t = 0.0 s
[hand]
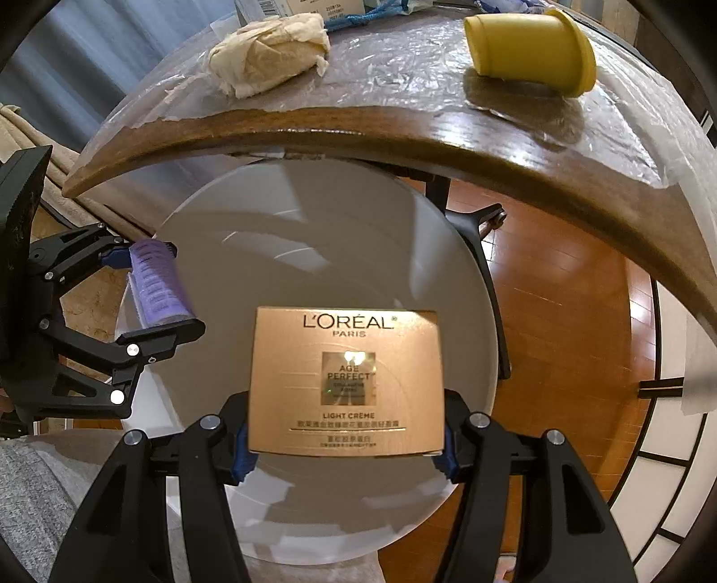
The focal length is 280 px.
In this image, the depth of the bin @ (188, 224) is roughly 0.174 meters.
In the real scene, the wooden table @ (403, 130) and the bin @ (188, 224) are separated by 0.178 meters, point to point.
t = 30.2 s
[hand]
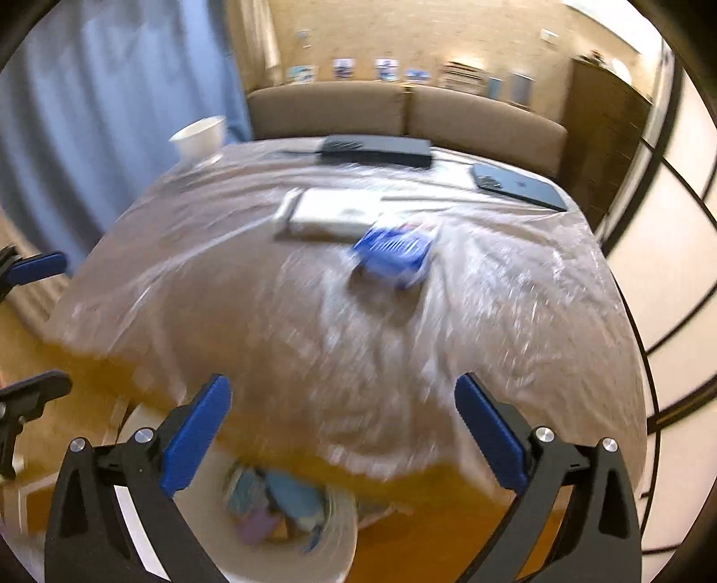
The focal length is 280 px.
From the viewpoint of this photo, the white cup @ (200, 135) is 0.311 meters away.
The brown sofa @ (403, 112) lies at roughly 1.214 meters from the camera.
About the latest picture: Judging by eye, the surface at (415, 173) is 0.310 meters from the camera.
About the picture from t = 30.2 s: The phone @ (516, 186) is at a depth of 0.293 meters.
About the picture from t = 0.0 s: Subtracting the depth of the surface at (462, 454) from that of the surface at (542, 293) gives 0.789 meters.
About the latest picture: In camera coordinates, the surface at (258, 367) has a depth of 0.178 meters.
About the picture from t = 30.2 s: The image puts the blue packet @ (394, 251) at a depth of 0.195 meters.
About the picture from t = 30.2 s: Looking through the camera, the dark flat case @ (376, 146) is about 0.328 meters away.
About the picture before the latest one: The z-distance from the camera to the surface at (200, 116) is 0.073 meters.
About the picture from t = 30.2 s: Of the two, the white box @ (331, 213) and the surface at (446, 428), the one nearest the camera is the surface at (446, 428).
